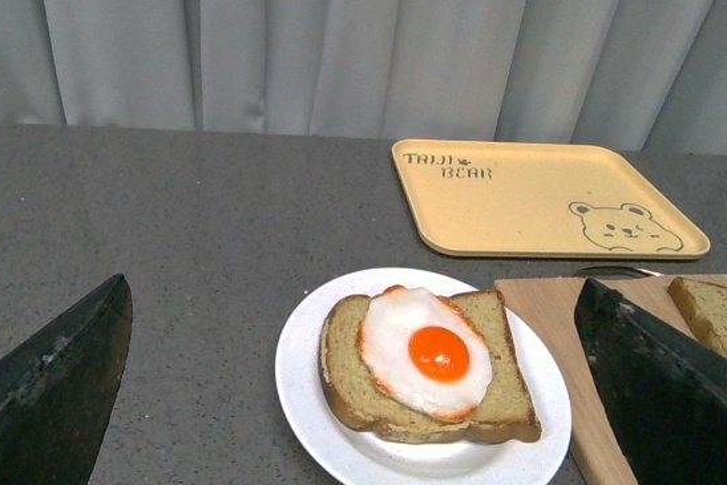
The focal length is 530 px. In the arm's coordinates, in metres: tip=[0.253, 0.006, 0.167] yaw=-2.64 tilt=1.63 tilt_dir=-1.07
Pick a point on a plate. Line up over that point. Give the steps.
Plate: pixel (315, 400)
Going straight down, the gripper lands: below the image
Error right in the image: about 0.008 m
Error up in the image: about 0.173 m
Image right, in the arm's axes = (cos(yaw), sin(yaw)) = (cos(-2.64), sin(-2.64)) = (-0.877, -0.481)
Image up, in the arm's axes = (-sin(yaw), cos(yaw)) = (0.481, -0.877)
Move = error right * image right + error up * image up = 0.008 * (-0.877, -0.481) + 0.173 * (0.481, -0.877) = (0.076, -0.156) m
Target = tip + move = (0.253, 0.006) + (0.076, -0.156) = (0.329, -0.150) m
Length of the move = sqrt(0.076^2 + (-0.156)^2) = 0.174 m
Lined up before moving (within 0.02 m)? 0.174 >= 0.02, so no
